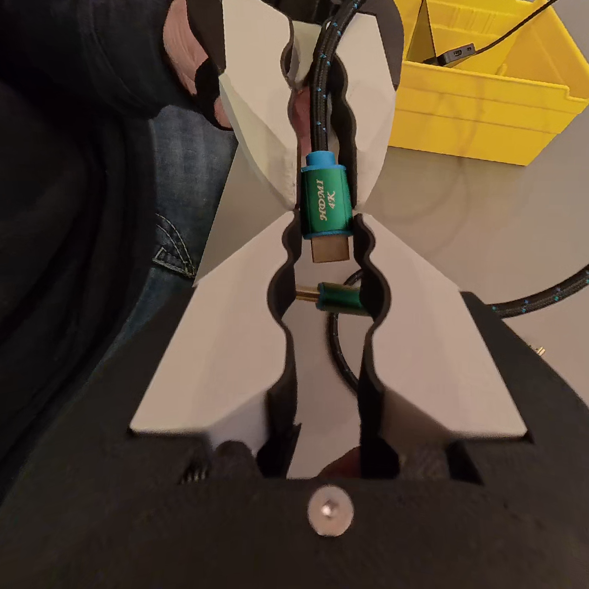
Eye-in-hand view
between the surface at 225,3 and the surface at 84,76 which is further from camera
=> The surface at 84,76
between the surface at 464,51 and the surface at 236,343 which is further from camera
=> The surface at 464,51
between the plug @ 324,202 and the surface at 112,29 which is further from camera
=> The surface at 112,29
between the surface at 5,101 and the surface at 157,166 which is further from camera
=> The surface at 157,166
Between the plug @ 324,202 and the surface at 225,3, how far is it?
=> Approximately 91 mm
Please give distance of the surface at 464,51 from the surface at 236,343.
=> Approximately 487 mm
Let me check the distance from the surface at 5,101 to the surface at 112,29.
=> Approximately 80 mm
